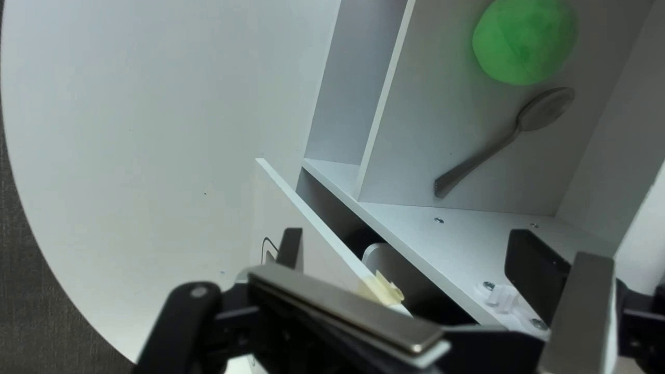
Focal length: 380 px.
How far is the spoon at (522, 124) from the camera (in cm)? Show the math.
True span ≈ 15.9 cm
Opposite edges: (433, 186), (573, 89)
Span in the image = √((573 - 433)² + (186 - 89)²) = 170 px
Depth = focal length · true span / span in the image = 380 · 15.9 / 170 = 35.5 cm
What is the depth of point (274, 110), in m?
0.428
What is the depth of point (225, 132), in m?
0.414
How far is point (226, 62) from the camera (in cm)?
38.8
